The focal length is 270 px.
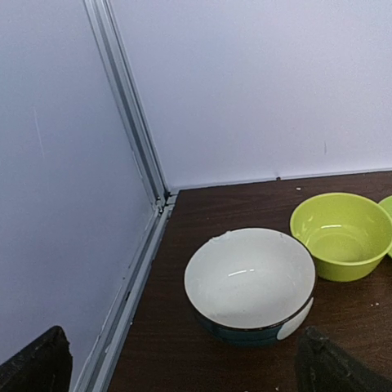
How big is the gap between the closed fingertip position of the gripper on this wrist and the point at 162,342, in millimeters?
176

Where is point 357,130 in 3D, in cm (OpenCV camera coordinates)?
(27.7, -11.2, 40.9)

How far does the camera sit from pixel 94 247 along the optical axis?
0.323 m

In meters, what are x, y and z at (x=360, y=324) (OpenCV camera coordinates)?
(0.156, 0.117, 0.208)

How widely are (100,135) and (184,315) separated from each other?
264 mm

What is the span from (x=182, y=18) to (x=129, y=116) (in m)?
0.185

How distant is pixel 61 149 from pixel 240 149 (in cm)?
29.7

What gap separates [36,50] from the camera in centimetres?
23.9

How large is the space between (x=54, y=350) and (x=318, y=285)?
10.15 inches

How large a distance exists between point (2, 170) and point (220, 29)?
352 mm

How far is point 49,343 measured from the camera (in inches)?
2.94

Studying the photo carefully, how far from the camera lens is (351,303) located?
22.9cm

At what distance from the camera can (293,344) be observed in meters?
0.211

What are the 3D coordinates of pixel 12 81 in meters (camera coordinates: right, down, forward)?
(-0.175, -0.112, 0.207)

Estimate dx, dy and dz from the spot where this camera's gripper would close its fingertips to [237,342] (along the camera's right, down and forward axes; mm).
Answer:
(37, 55, 96)

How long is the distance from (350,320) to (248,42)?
0.388 meters

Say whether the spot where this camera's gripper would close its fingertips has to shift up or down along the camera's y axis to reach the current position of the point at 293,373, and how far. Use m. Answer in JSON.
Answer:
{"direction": "down", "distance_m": 0.092}

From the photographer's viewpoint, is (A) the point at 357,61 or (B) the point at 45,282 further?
(A) the point at 357,61

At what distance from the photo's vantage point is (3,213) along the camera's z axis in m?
0.194

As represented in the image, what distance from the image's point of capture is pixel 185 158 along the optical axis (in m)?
0.493

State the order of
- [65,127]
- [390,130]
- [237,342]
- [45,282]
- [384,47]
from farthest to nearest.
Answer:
[390,130] > [384,47] > [65,127] > [45,282] > [237,342]

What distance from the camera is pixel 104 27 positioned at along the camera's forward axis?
36.4 centimetres

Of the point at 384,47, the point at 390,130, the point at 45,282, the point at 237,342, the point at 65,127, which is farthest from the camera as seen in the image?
the point at 390,130

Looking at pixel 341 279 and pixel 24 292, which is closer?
pixel 24 292

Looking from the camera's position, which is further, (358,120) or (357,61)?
(358,120)

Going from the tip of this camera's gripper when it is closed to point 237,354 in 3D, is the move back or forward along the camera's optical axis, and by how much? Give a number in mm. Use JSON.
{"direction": "forward", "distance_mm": 125}

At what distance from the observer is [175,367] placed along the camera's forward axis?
0.216 metres
